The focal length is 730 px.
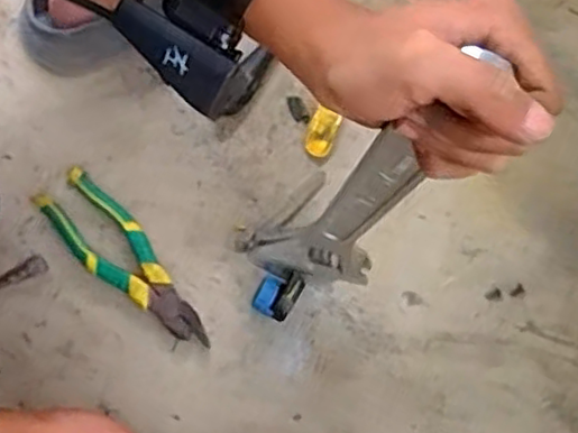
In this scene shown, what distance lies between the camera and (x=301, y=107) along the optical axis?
0.69 metres

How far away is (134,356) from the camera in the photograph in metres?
0.62

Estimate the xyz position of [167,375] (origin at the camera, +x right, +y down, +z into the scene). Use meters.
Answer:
(-0.103, 0.136, 0.617)

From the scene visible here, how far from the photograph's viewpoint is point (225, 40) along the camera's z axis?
35.2 cm

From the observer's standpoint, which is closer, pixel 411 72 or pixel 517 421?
pixel 411 72

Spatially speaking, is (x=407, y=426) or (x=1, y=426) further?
(x=407, y=426)

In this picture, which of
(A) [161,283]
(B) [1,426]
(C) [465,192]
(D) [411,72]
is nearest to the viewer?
(D) [411,72]

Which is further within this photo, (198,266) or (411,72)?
(198,266)

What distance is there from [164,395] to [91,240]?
0.15 m

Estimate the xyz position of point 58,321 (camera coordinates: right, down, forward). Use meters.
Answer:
(-0.199, 0.091, 0.620)

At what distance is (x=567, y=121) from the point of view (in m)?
0.71

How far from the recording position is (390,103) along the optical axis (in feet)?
0.99

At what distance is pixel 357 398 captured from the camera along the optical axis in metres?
0.63

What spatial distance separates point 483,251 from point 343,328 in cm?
14.7

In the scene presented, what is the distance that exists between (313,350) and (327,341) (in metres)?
0.01

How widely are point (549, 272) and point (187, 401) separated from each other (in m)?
0.34

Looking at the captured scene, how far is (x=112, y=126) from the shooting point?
0.68m

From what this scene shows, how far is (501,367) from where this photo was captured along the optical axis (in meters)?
0.65

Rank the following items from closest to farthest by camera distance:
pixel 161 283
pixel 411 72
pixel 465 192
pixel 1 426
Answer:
1. pixel 411 72
2. pixel 1 426
3. pixel 161 283
4. pixel 465 192

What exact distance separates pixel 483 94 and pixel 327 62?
70mm

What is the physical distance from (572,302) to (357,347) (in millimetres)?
200

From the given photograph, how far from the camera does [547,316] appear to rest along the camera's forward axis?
66.0cm

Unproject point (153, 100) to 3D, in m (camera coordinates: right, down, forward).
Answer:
(-0.130, -0.111, 0.692)
